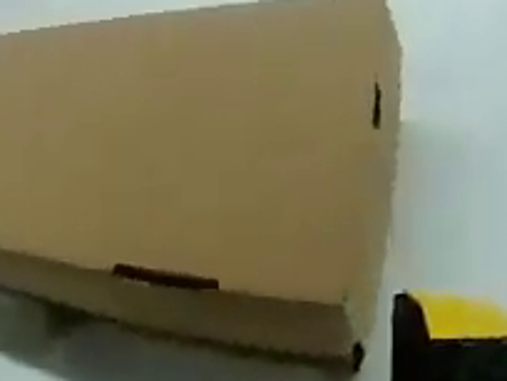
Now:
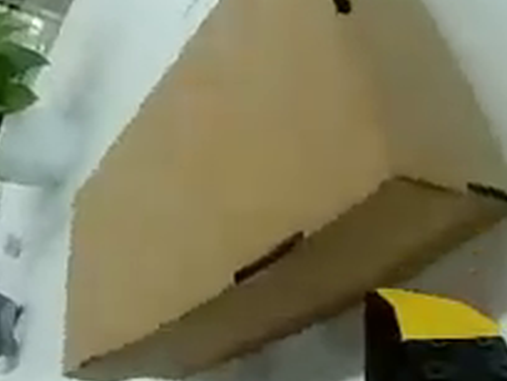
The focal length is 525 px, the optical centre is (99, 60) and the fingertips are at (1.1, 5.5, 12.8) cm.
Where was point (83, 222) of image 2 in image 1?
out of view
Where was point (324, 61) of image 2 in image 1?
[334, 152]
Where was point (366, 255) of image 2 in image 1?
[254, 330]
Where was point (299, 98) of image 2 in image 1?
[287, 162]
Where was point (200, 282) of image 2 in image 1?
[64, 241]
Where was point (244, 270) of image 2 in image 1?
[129, 268]
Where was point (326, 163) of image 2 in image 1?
[278, 244]
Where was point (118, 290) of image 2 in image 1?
out of view
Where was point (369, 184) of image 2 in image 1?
[316, 296]
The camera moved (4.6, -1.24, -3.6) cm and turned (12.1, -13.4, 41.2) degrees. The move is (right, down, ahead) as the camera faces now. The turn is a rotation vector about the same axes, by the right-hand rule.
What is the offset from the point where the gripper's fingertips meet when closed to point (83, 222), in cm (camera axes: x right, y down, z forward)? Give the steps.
Same point in image 1: out of view, so can't triangulate
Depth by eye ≈ 38.7 cm
Right of the camera ≈ -1.2 cm
Down from the camera ≈ 12.4 cm
From the fingertips = (right, down, depth) - fingertips = (-1.2, 12.4, 38.7) - (1.1, 5.5, 12.8) = (-2.3, 6.9, 25.9) cm
Between the fingers? no
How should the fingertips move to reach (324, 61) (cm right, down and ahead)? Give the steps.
Same point in image 1: (334, 152)
Lens distortion: significant, but it mostly cancels in the depth
Corrected for the turn = (334, 152) rotated by (-12.1, 13.4, -41.2) degrees = (546, 22)
Disparity in x = 546 - 324 = 222 px
Pixels from centre = 546 - 99 = 447 px
Depth = (focal length · move right - pixels from centre · move ahead) / disparity = (525 · 4.6 - 447 · (-3.6)) / 222 = (2415 - (-1609.2)) / 222 = 4024.2 / 222 = 18.1 cm
Right of the camera ≈ 8.3 cm
Down from the camera ≈ 0.0 cm
From the fingertips = (right, down, depth) - fingertips = (8.3, 0.0, 18.1) - (1.1, 5.5, 12.8) = (7.2, -5.5, 5.3) cm
Between the fingers? no
